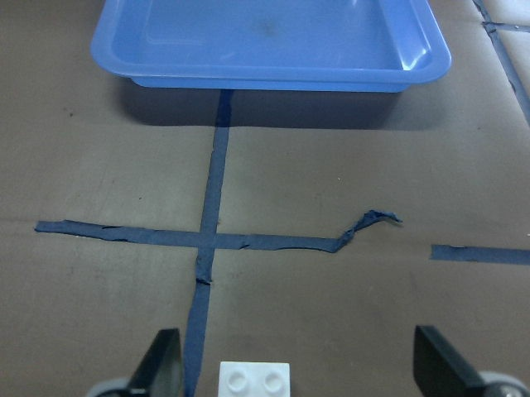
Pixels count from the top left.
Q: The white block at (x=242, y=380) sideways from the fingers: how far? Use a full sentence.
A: To be in line with the white block at (x=242, y=380), the fingertips should slide 23 mm left.
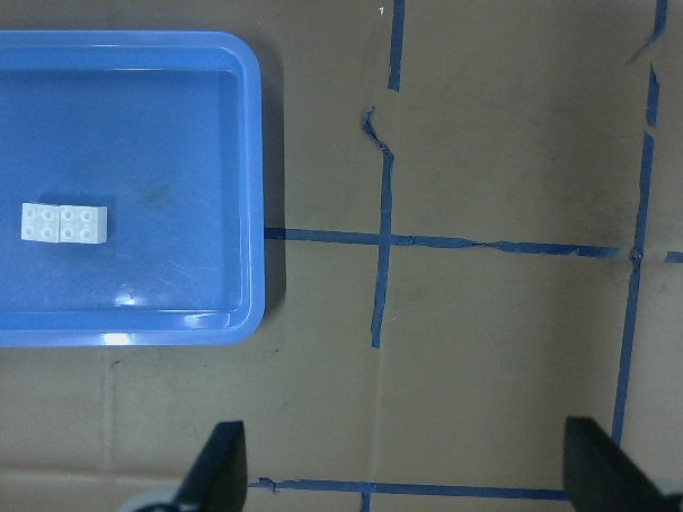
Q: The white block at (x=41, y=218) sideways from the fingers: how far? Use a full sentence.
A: To be in line with the white block at (x=41, y=218), the fingertips should slide 292 mm left.
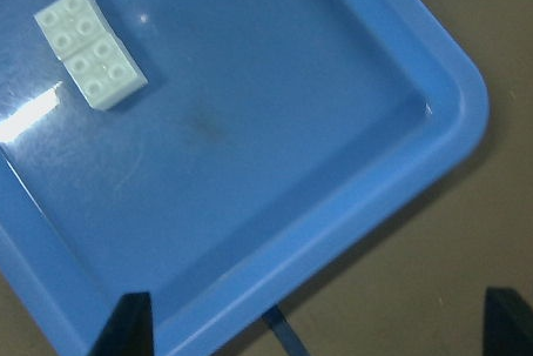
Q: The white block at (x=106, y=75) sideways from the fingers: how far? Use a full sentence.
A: To be in line with the white block at (x=106, y=75), the fingertips should slide 108 mm left.
